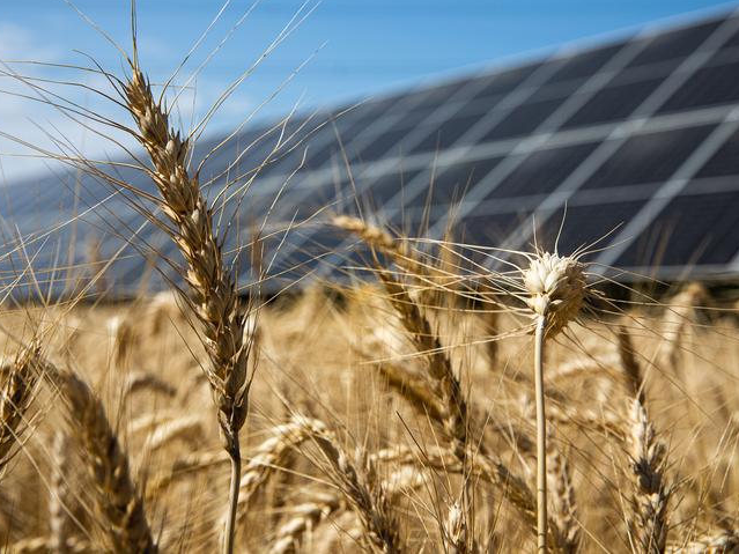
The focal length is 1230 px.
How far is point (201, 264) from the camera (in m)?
0.35
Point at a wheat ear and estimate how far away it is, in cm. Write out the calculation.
Location: (419, 332)
Endpoints: (356, 219), (465, 452)
Size in pixels = √((465 − 356)² + (452 − 219)²) = 257 px
Actual size ≈ 9.2 cm
Depth = focal length × actual size ÷ size in pixels = 1230 × 9.2 ÷ 257 = 44.0 cm
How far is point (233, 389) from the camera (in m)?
0.35
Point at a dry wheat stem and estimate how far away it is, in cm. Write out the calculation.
Location: (551, 319)
Endpoints: (539, 551), (555, 255)
Size in pixels = √((555 − 539)² + (551 − 255)²) = 296 px
Actual size ≈ 8.5 cm
Depth = focal length × actual size ÷ size in pixels = 1230 × 8.5 ÷ 296 = 35.3 cm
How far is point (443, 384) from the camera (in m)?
0.43
